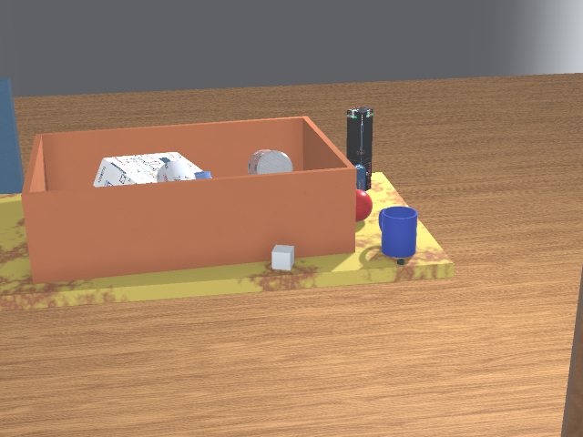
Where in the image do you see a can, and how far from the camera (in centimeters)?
(269,162), 167.9 centimeters

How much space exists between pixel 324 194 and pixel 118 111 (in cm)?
434.7

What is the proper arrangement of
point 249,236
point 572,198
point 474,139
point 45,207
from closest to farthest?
point 45,207
point 249,236
point 572,198
point 474,139

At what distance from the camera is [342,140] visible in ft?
16.310

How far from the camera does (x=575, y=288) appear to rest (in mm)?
3124

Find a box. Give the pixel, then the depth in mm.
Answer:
[361,139], 1883 mm

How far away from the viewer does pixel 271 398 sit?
8.110 ft

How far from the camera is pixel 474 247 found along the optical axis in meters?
3.488

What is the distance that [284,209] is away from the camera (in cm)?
156.0

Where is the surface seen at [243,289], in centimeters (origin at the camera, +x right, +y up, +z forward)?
(-8.7, -13.0, 152.8)

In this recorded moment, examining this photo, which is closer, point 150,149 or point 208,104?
point 150,149

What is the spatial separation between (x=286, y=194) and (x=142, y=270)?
0.982 feet

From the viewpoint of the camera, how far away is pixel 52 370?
8.630 feet

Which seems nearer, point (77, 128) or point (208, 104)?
point (77, 128)

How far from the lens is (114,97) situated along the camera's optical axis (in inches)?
238.35

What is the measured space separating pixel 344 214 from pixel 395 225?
0.098 m

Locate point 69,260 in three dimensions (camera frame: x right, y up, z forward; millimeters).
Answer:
(-398, -76, 1506)

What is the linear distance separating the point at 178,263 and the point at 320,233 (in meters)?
0.273

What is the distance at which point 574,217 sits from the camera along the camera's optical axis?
12.435 ft
